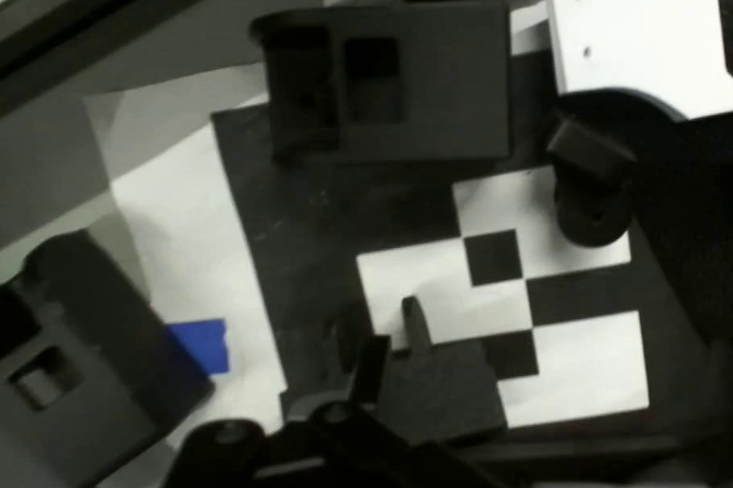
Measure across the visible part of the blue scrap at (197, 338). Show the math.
True size ≈ 1.9 cm
Edges: (196, 321), (201, 367)
Size in pixels = √((201 − 196)² + (367 − 321)²) = 46 px
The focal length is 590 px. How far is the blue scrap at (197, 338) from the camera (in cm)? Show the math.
Distance from the camera = focal length × true size ÷ size in pixels = 590 × 1.9 ÷ 46 = 24.4 cm
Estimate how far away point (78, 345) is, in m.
0.20
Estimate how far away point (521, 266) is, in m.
0.23
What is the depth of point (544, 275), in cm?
23.1
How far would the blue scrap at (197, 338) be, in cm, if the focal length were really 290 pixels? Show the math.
Distance from the camera = focal length × true size ÷ size in pixels = 290 × 1.9 ÷ 46 = 12.0 cm
